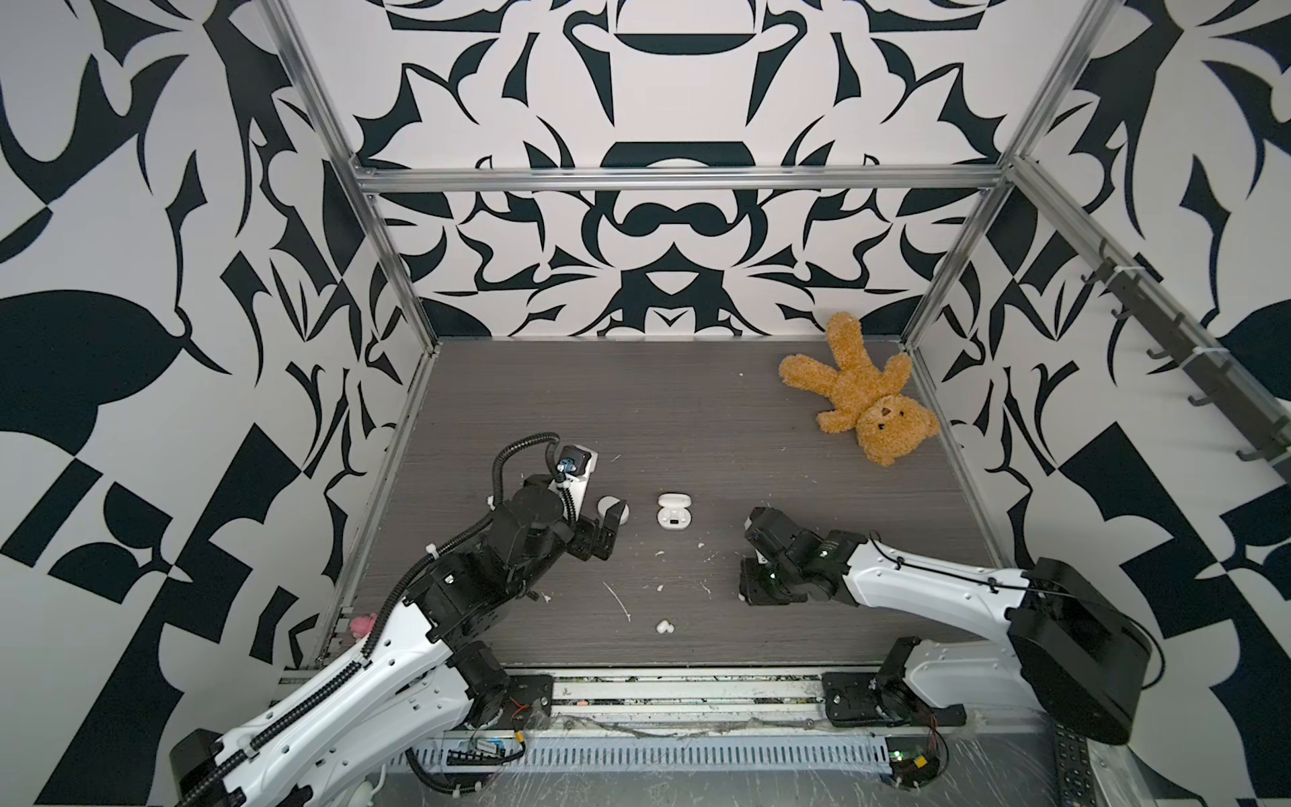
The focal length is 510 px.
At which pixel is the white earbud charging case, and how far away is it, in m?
(674, 514), 0.938 m
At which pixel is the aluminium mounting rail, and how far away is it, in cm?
(628, 699), 76.8 cm
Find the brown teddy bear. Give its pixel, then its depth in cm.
(891, 429), 98.3 cm
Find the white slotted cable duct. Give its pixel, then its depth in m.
(865, 745), 0.725 m
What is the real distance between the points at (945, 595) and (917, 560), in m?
0.052
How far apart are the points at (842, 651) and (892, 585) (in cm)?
32.8
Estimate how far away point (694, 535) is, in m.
0.929
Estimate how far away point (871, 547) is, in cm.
60.4
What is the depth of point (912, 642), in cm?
67.6
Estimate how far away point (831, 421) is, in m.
1.054
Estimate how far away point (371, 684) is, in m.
0.454
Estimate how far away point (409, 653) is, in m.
0.473
